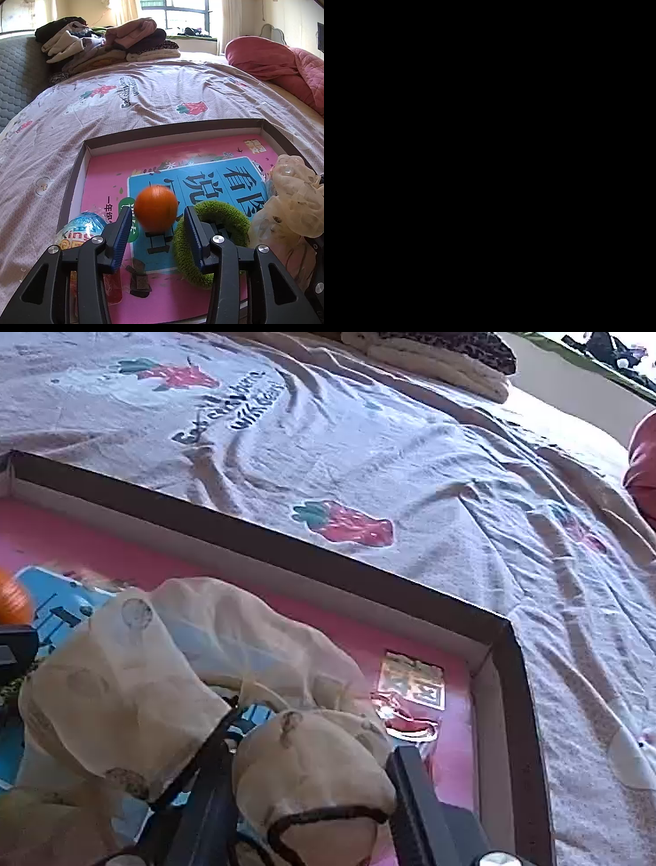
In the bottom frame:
[request] From where this photo was taken, how far away is the spot at pixel (530, 509)? Round it.
[reply] 51cm
[request] Of the spot at pixel (240, 700) and the spot at pixel (586, 541), which is a longer way from the camera?
[reply] the spot at pixel (586, 541)
[request] please estimate depth for the cream drawstring pouch at (181, 705)
Round it.
[reply] 9cm
[request] Of the spot at pixel (616, 410) and the spot at pixel (291, 555), which sits deeper in the scene?
[reply] the spot at pixel (616, 410)
